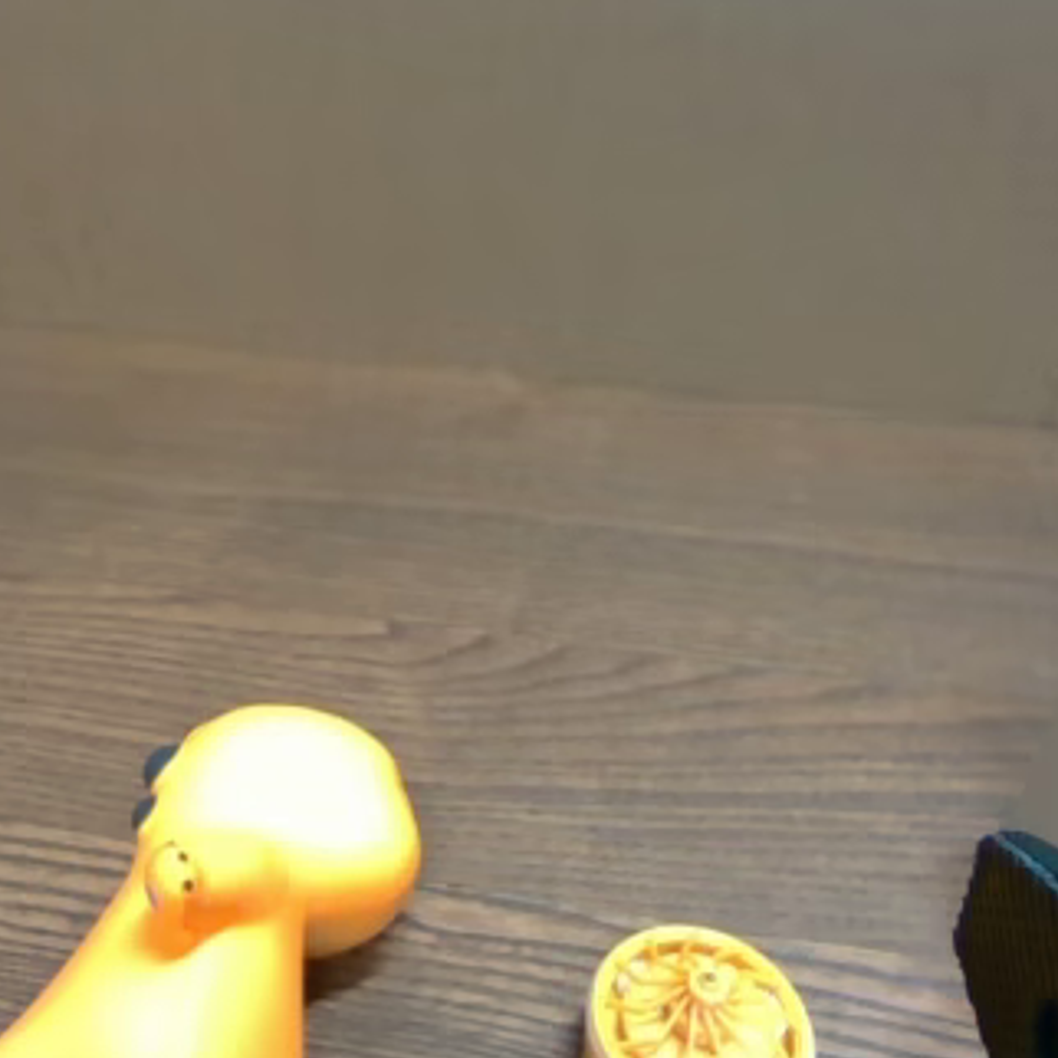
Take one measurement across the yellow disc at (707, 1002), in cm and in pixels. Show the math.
Physical span ≈ 4.9 cm
Edges: (589, 1002), (800, 1002)
Apparent span = 800 − 589 = 211 px
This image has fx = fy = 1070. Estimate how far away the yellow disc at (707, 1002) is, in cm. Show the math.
Distance from the camera = focal length × physical span / apparent span = 1070 × 4.9 / 211 = 24.8 cm
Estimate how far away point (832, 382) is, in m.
0.592
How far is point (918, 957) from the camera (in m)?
0.288
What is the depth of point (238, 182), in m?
0.587
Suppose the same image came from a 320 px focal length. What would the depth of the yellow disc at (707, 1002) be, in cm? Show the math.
Distance from the camera = focal length × physical span / apparent span = 320 × 4.9 / 211 = 7.4 cm
